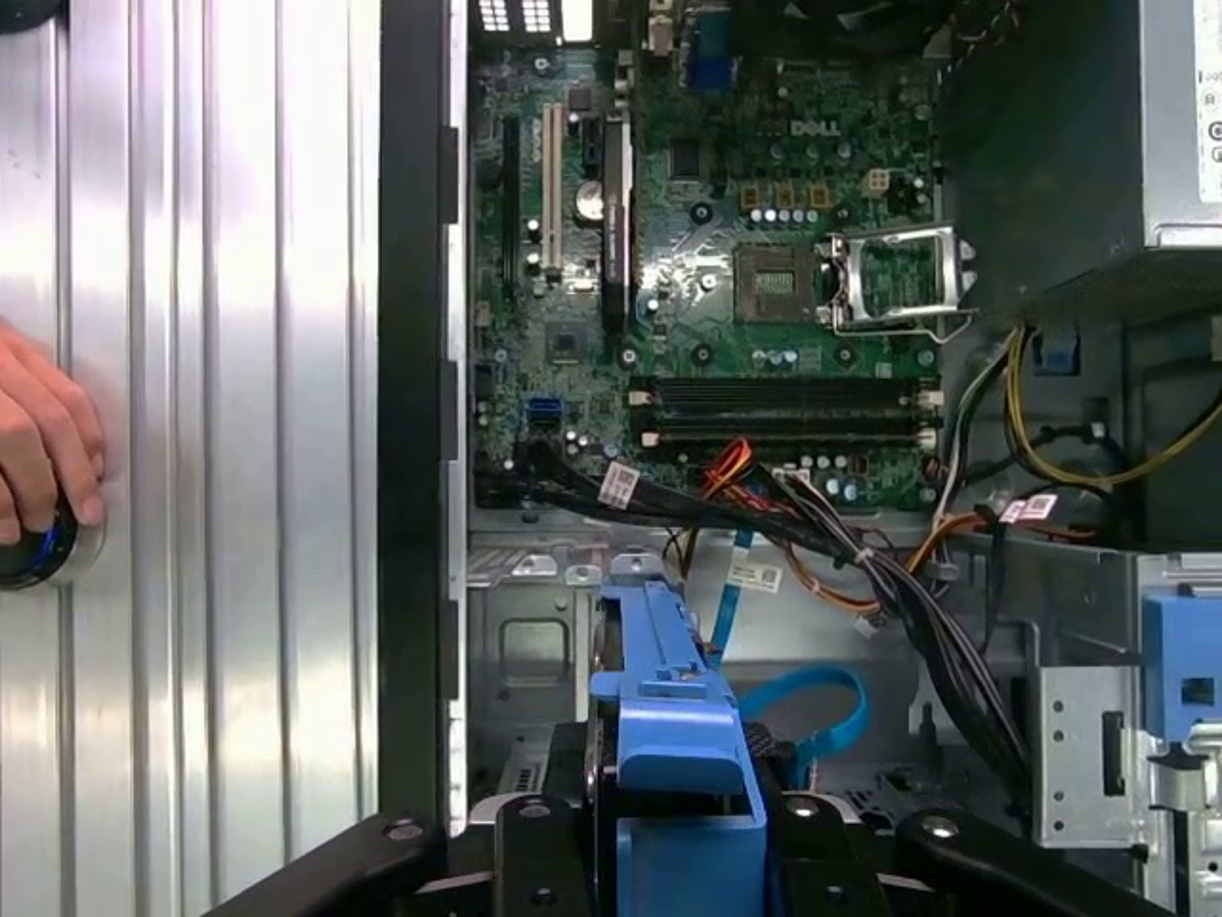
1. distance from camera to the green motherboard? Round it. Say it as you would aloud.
Forty centimetres
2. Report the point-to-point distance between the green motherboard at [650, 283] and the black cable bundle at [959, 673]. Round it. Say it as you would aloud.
Twenty-four centimetres
